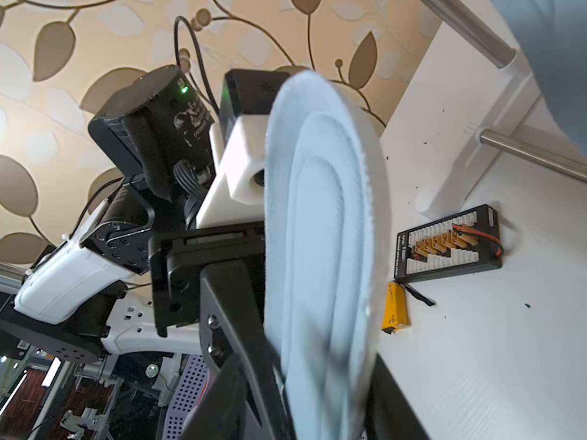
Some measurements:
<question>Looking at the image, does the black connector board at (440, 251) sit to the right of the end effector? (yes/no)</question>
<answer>Yes.</answer>
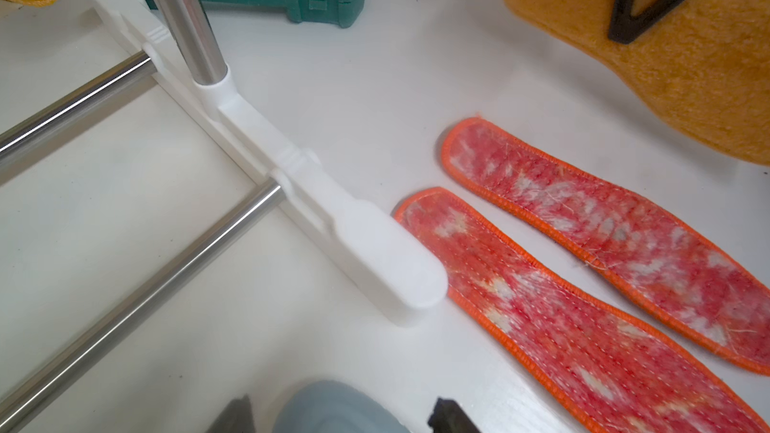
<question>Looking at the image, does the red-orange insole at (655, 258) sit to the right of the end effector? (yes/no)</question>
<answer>Yes.</answer>
